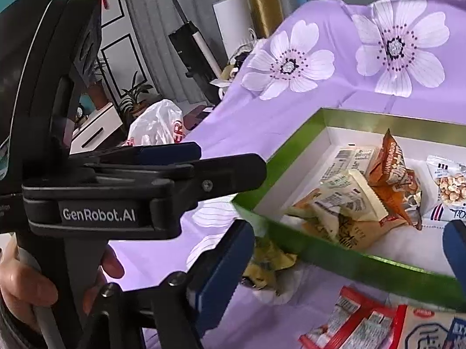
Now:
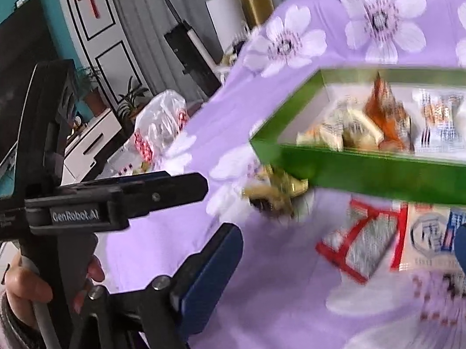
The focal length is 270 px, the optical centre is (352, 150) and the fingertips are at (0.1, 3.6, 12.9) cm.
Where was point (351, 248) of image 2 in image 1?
out of view
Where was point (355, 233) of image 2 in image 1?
[343, 334]
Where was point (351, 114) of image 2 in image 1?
[352, 178]
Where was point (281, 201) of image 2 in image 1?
[263, 281]
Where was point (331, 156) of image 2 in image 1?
[324, 242]
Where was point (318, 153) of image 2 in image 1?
[309, 237]
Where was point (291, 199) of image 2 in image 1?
[276, 274]
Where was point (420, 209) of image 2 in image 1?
[420, 314]
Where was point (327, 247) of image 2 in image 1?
[311, 342]
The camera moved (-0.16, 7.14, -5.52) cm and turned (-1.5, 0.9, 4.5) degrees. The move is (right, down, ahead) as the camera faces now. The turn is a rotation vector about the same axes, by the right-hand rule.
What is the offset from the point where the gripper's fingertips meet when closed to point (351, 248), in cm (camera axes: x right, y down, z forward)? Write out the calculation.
Same point in image 1: out of view, so can't triangulate
Estimated depth ~ 24.0 cm
Right of the camera ~ 0.0 cm
Down from the camera ~ 9.1 cm
From the fingertips = (right, down, depth) - fingertips = (0.0, 9.1, 24.0) - (0.1, 3.6, 12.9) = (-0.1, 5.5, 11.1) cm
Would the fingertips close on that exact spot? no
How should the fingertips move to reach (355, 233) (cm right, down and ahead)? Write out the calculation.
Same point in image 1: (343, 334)
Lens distortion: too large to triangulate
Estimated depth ~ 24.6 cm
Right of the camera ~ 0.3 cm
Down from the camera ~ 7.8 cm
From the fingertips = (right, down, depth) - fingertips = (0.3, 7.8, 24.6) - (0.1, 3.6, 12.9) = (0.2, 4.2, 11.7) cm
Would the fingertips close on that exact spot? no
